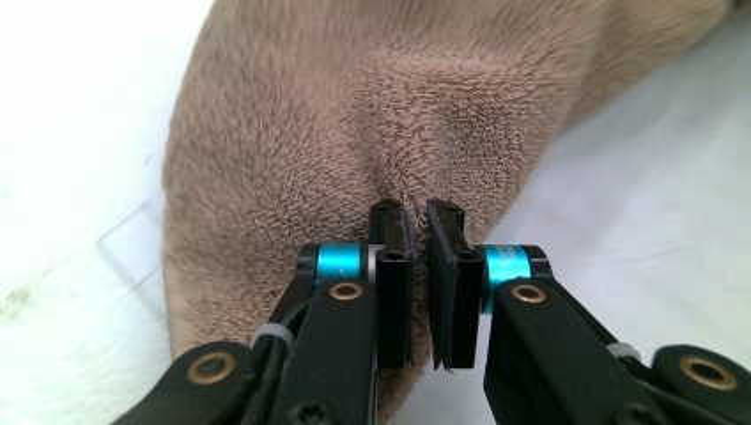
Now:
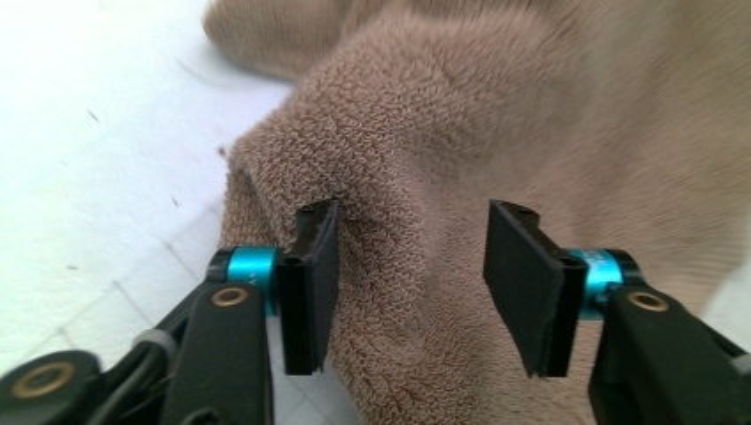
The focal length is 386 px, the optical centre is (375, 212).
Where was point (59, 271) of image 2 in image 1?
[137, 161]
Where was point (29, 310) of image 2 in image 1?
[116, 191]
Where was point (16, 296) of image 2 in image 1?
[105, 181]
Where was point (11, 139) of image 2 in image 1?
[84, 60]
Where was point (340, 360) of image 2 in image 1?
hidden
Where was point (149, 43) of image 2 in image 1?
out of view
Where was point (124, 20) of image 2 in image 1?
out of view
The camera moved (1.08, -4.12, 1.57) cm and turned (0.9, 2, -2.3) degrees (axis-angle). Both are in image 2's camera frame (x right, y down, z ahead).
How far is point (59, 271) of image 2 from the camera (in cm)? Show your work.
Match in image 1: (137, 161)
Lens distortion: small
Without the rotation = (137, 161) rotated by (-0.9, -2, 2.3) degrees = (121, 156)
Parallax in y = 156 - 271 = -115 px
Pixels from centre = 156 - 212 = -56 px
Depth = (focal length × move down - pixels from centre × move ahead) / parallax = (386 × (-4.12) - (-56) × 1.57) / (-115) = (-1590.32 - (-87.92)) / (-115) = -1502.4 / (-115) = 13.1 cm
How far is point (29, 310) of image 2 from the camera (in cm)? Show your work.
Match in image 1: (116, 191)
Lens distortion: small
Without the rotation = (116, 191) rotated by (-0.9, -2, 2.3) degrees = (97, 186)
Parallax in y = 186 - 310 = -124 px
Pixels from centre = 186 - 212 = -26 px
Depth = (focal length × move down - pixels from centre × move ahead) / parallax = (386 × (-4.12) - (-26) × 1.57) / (-124) = (-1590.32 - (-40.82)) / (-124) = -1549.5 / (-124) = 12.5 cm
